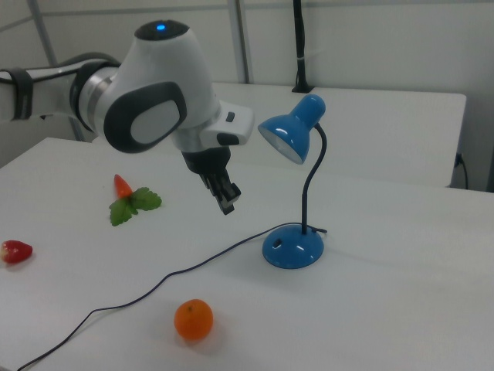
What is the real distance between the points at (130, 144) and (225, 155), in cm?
18.3
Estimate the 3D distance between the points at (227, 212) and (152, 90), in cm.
31.5
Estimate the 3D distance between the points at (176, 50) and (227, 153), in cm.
20.4
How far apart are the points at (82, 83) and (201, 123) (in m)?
0.164
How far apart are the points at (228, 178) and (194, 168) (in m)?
0.057
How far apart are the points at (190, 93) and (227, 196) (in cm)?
19.1
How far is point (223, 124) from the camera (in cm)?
67.3
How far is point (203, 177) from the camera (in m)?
0.791
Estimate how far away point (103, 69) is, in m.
0.624
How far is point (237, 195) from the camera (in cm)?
76.1
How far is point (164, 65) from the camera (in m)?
0.588
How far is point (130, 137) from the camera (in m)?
0.586
